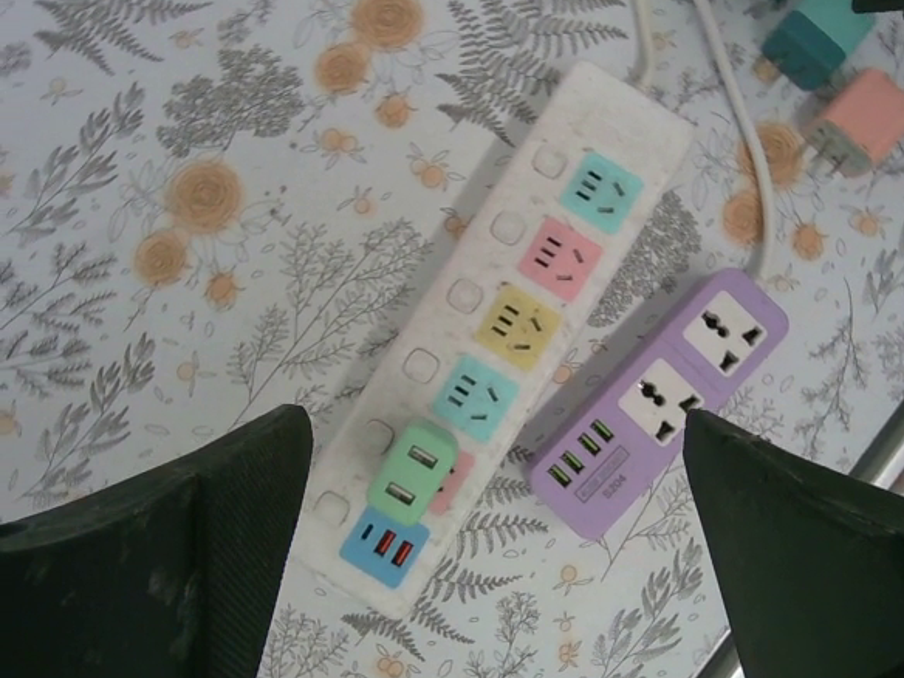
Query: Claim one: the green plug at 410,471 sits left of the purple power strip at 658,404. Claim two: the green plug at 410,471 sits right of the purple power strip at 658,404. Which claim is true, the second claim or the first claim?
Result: The first claim.
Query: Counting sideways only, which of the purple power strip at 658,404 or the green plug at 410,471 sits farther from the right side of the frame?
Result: The green plug.
